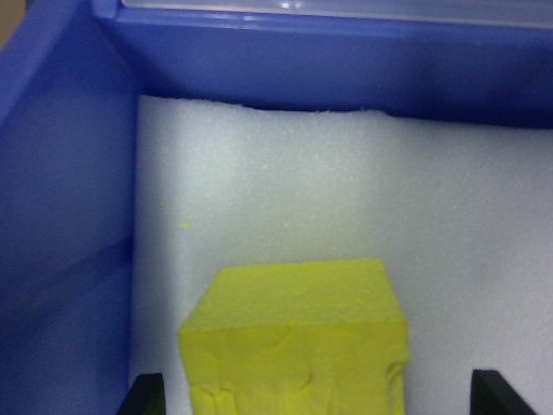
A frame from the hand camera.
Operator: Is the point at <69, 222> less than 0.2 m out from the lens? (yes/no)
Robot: yes
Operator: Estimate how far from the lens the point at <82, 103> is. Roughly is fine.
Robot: 0.15 m
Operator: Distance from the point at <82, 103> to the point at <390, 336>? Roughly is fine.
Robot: 0.11 m
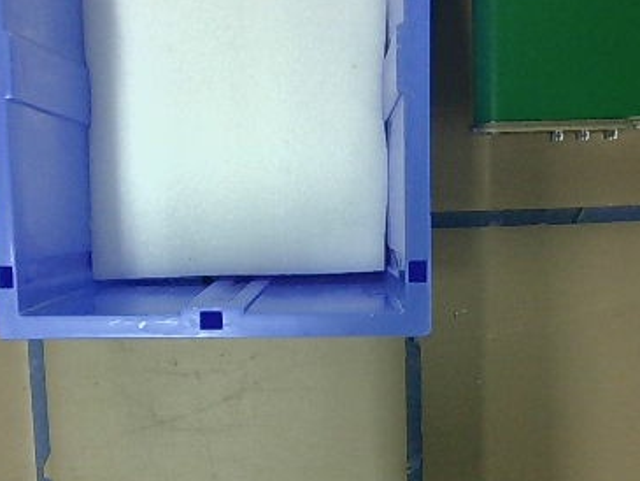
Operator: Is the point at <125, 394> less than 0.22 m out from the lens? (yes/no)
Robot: no
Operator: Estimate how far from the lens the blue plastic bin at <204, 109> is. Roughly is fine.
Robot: 0.47 m
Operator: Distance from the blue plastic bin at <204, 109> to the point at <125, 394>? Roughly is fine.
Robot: 0.19 m
